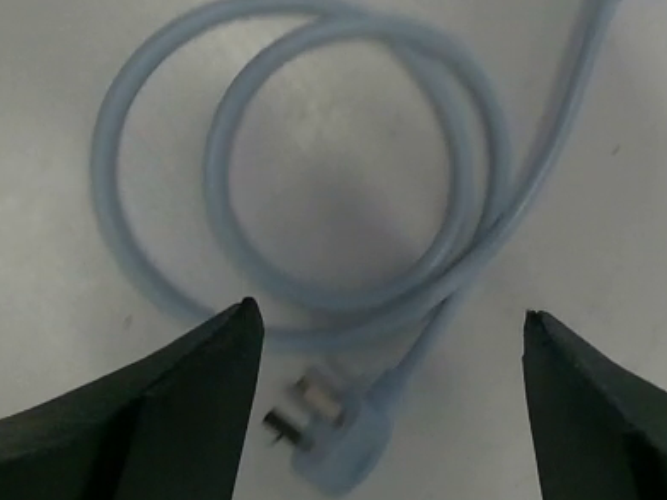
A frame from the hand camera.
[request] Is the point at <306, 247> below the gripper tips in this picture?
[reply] No.
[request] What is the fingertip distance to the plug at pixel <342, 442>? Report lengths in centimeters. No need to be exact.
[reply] About 13 centimeters.
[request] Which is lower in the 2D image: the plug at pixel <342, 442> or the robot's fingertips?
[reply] The plug at pixel <342, 442>.
